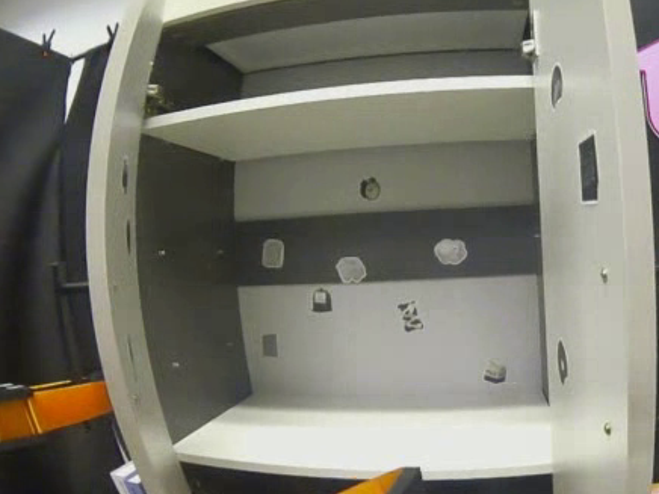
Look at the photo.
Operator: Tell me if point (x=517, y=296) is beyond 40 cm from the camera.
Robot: yes
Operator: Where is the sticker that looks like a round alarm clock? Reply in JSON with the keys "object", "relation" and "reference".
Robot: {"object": "alarm clock sticker", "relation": "on", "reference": "back panel of the cabinet"}
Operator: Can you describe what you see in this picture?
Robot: I see an open white and grey cabinet with shelves, its back and side panels dotted with small stickers, with black curtains hanging to the left and orange gripper parts at the edges of the view.
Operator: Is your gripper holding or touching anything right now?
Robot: No, my gripper doesn't appear to be holding or touching anything.
